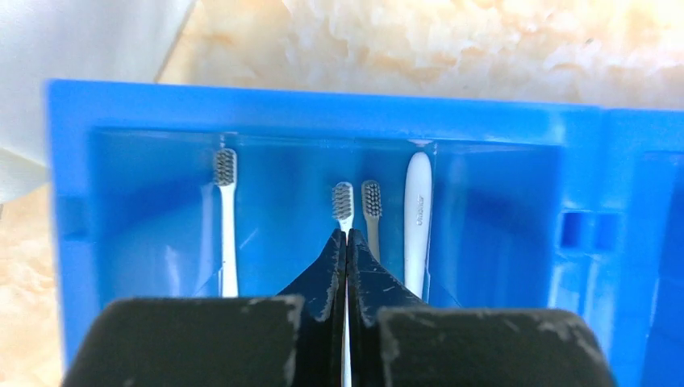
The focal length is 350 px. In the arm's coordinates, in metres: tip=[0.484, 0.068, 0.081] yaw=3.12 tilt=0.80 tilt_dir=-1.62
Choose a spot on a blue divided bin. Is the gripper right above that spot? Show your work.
Blue divided bin: pixel (556, 234)
Going straight down, the gripper lands at: (345, 220)
Error right in the picture ≈ 0.060 m
Error up in the picture ≈ 0.011 m (measured in the arm's xy plane; from this camera angle, the point appears below the landing spot)
Picture right, in the arm's axes = (cos(yaw), sin(yaw)) = (cos(3.12), sin(3.12)) = (-1.000, 0.022)
Picture up, in the arm's axes = (-sin(yaw), cos(yaw)) = (-0.022, -1.000)
Move = error right × picture right + error up × picture up = 0.060 × (-1.000, 0.022) + 0.011 × (-0.022, -1.000) = (-0.060, -0.010) m
New position = tip + move = (0.484, 0.068) + (-0.060, -0.010) = (0.424, 0.058) m
Length of the move = √((-0.060)² + (-0.010)²) = 0.061 m
Lined up (within 0.02 m)? 0.061 ≥ 0.02, so no
